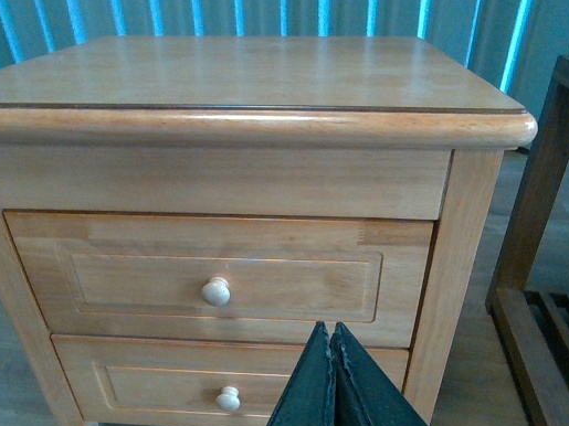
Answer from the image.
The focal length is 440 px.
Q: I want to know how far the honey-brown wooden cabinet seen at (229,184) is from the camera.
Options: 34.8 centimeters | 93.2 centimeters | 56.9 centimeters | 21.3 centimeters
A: 34.8 centimeters
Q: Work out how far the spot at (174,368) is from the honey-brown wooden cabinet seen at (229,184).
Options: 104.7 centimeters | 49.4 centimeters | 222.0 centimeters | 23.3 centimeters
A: 23.3 centimeters
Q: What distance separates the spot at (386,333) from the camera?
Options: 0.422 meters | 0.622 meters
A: 0.422 meters
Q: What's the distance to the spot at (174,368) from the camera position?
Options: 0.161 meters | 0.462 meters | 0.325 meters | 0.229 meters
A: 0.462 meters
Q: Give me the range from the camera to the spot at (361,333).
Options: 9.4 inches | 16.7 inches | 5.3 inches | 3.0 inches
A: 16.7 inches
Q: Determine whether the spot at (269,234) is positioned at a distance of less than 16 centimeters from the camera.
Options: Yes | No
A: No
